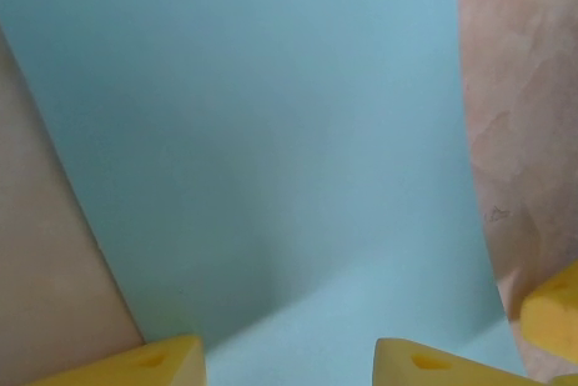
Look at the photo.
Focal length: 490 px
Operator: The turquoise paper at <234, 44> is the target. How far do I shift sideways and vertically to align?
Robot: Left: 0.010 m / up: 0.056 m
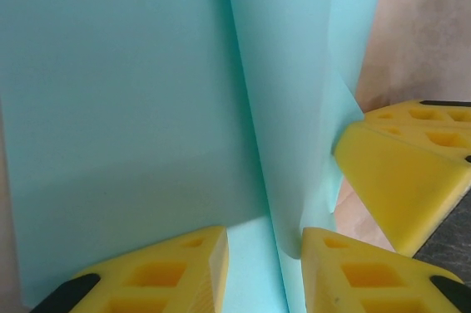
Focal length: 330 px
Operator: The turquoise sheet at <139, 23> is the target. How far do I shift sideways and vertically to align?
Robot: Left: 0.024 m / up: 0.062 m
